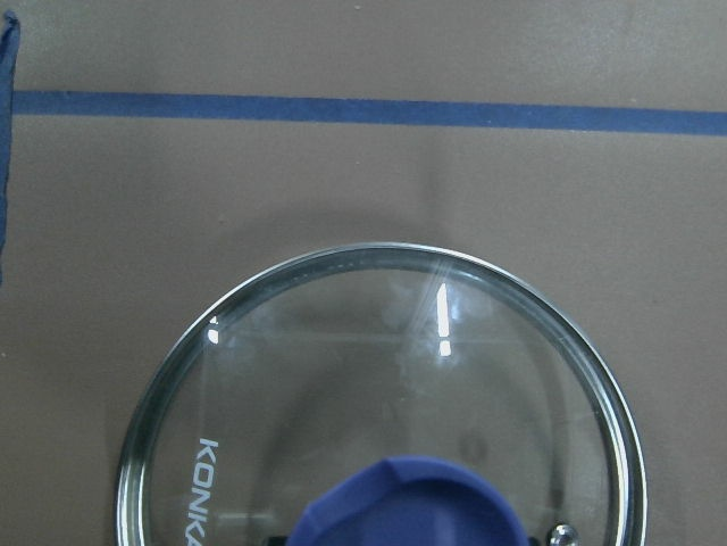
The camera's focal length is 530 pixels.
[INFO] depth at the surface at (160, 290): 21.1 cm
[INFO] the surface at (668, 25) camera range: 21.6 cm
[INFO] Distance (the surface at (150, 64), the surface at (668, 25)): 21.3 cm
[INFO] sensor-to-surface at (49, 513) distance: 20.6 cm
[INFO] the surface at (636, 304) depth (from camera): 21.0 cm
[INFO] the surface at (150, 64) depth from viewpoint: 21.6 cm
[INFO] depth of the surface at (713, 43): 21.5 cm
